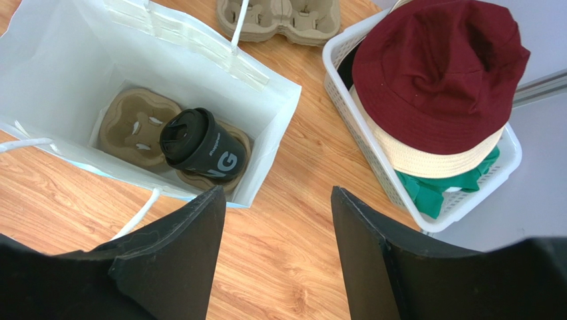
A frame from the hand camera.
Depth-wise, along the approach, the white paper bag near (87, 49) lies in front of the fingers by 18.8 cm.
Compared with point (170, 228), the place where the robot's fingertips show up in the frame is higher.
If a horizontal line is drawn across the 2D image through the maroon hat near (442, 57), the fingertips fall below it.
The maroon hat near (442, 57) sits 33.1 cm from the gripper's fingertips.
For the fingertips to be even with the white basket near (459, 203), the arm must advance 16.3 cm.
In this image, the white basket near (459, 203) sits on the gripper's right.
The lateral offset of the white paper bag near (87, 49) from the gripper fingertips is 19.7 cm left.
